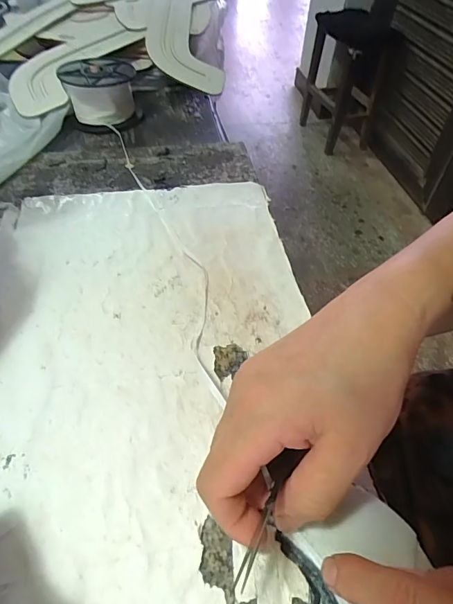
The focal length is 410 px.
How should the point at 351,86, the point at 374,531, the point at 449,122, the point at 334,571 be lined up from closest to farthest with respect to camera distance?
the point at 334,571
the point at 374,531
the point at 449,122
the point at 351,86

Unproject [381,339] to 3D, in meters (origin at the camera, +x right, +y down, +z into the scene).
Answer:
(0.071, 0.017, 0.188)

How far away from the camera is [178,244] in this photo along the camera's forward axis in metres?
0.369

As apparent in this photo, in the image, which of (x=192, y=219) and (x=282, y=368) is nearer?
(x=282, y=368)

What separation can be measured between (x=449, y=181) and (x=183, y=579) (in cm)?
164.5

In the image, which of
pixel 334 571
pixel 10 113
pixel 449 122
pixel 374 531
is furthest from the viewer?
pixel 449 122

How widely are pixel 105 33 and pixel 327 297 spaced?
3.238ft

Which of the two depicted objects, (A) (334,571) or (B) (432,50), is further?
(B) (432,50)

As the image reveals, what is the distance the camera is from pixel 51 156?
46.8cm

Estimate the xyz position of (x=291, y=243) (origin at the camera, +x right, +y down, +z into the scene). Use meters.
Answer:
(0.244, -0.221, 1.554)

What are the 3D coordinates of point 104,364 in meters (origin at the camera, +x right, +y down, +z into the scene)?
(-0.085, 0.044, 0.286)

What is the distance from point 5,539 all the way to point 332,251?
4.732 ft

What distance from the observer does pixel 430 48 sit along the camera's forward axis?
152.6 cm

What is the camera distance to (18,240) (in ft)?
1.203

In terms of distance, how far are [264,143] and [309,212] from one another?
0.598 metres

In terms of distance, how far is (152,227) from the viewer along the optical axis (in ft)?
1.264

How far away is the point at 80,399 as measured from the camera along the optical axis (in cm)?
26.7

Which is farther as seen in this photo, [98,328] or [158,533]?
[98,328]

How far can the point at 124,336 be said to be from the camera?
0.302 m

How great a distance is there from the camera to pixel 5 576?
0.203 meters

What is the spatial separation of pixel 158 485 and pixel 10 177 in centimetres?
36.2

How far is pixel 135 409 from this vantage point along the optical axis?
265 mm

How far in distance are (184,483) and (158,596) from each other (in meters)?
0.054
